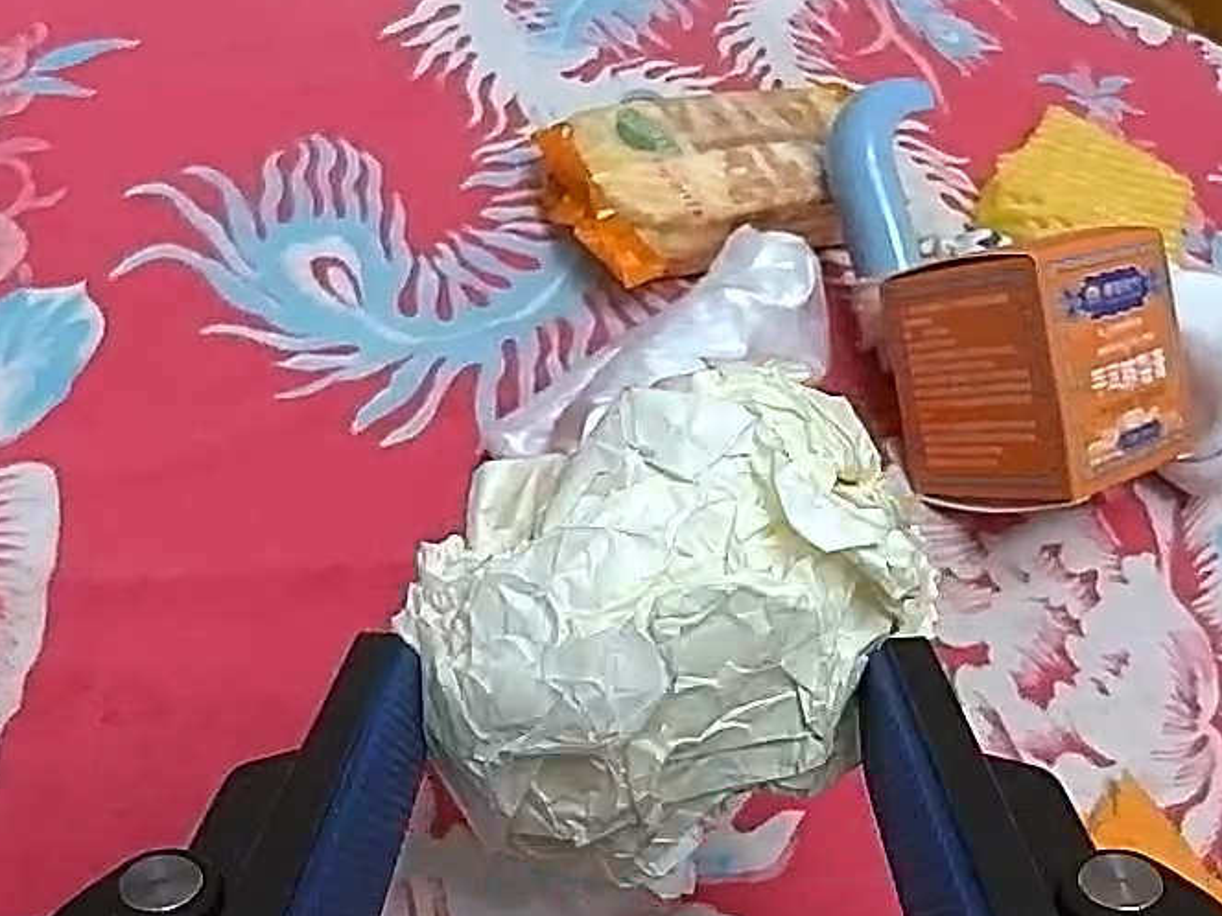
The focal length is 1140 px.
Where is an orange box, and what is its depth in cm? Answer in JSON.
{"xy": [1031, 360], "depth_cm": 20.3}
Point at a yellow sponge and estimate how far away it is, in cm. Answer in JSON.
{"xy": [1071, 177], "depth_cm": 31.9}
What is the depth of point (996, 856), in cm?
8.0
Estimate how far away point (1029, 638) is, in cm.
22.1
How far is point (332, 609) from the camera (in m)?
0.18
